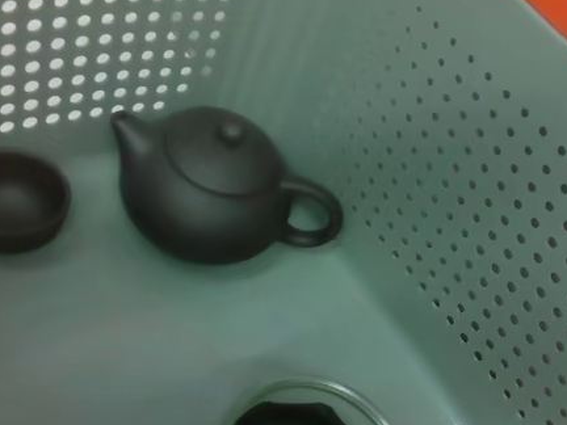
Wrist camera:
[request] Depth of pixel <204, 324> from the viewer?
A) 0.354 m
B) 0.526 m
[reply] A
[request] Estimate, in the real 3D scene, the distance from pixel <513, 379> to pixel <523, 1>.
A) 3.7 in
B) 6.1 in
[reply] B
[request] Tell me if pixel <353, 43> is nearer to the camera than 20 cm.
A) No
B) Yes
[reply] A
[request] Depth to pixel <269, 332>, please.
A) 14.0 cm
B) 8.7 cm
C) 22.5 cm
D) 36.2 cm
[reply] D
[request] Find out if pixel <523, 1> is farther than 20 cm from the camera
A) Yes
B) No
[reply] A
